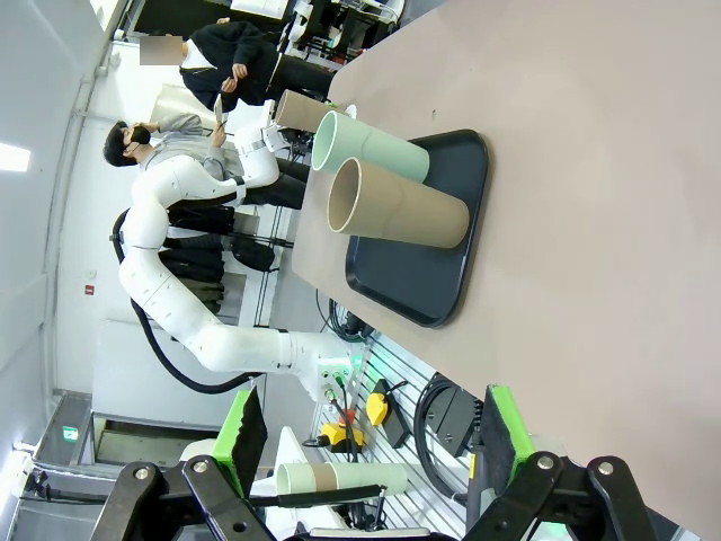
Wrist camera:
(1) Which is the closer of the two, the surface at [364, 229] or the surface at [370, 35]?
A. the surface at [370, 35]
B. the surface at [364, 229]
Solution: B.
(2) Which is the closer of the two, the surface at [532, 262] or the surface at [32, 388]?
A. the surface at [32, 388]
B. the surface at [532, 262]
Solution: B.
(3) Which is the closer of the two, the surface at [435, 382] or the surface at [52, 191]?
A. the surface at [435, 382]
B. the surface at [52, 191]
Solution: A.
(4) Determine the distance from the surface at [435, 382] to the surface at [514, 94].
A. 48.9 cm
B. 27.2 cm
C. 15.1 cm
D. 88.0 cm
Solution: A.
(5) What depth would a depth sensor at the camera report for the surface at [514, 94]?
A. 12.4 cm
B. 23.4 cm
C. 43.9 cm
Solution: C.
